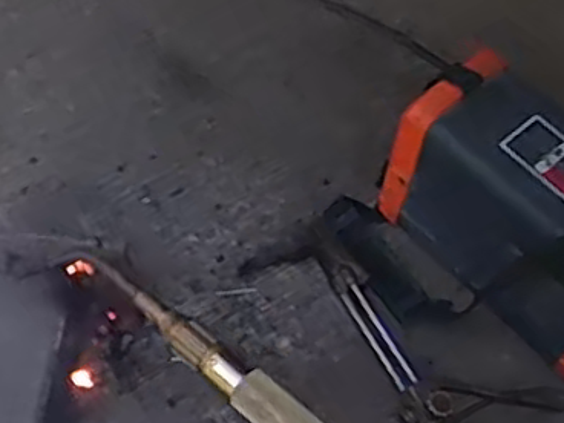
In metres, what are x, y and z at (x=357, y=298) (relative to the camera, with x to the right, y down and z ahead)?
(0.067, 0.077, 0.825)

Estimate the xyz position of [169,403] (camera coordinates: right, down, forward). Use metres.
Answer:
(-0.096, 0.164, 0.786)

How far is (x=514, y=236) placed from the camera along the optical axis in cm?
74.2

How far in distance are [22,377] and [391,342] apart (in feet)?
1.032

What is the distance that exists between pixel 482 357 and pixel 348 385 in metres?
0.126

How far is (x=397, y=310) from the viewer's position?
2.800 ft

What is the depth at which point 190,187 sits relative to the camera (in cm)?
89.2

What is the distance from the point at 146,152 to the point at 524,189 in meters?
0.368

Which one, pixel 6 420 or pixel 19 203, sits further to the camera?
pixel 19 203

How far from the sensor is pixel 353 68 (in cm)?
88.6

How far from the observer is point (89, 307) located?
80.8 cm

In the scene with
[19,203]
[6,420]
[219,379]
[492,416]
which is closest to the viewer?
[219,379]

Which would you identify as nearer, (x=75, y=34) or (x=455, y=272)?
(x=455, y=272)

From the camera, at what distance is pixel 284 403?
549 mm

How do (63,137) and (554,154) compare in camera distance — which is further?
(63,137)

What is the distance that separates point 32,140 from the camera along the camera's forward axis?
907mm

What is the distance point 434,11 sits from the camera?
109.4 cm

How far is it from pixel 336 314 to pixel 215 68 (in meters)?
0.302

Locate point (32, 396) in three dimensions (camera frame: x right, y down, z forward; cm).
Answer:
(-18.7, 13.9, 69.2)

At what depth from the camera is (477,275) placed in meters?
0.797

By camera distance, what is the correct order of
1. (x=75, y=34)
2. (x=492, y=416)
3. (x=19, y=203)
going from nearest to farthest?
(x=492, y=416), (x=19, y=203), (x=75, y=34)

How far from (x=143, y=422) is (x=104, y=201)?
0.718 ft

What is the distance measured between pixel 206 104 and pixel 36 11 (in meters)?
0.210
